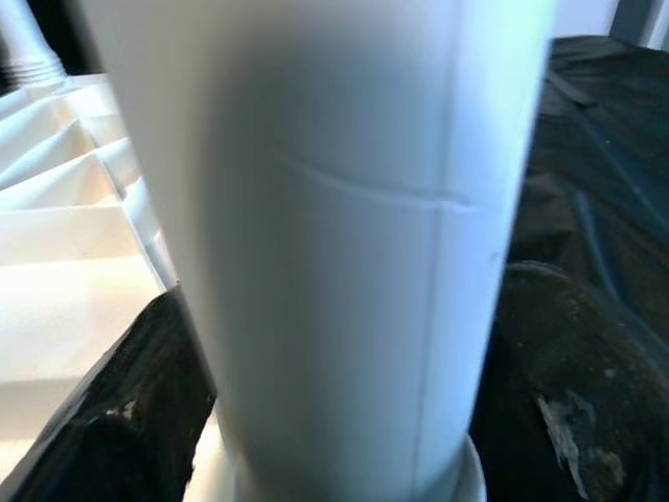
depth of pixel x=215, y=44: 0.04 meters.
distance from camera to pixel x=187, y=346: 0.07 meters.
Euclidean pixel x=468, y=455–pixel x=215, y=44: 0.07 meters.
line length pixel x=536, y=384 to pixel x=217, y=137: 0.06 meters.
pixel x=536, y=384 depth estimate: 0.06 meters.
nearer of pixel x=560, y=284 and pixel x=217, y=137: Pixel x=217, y=137.
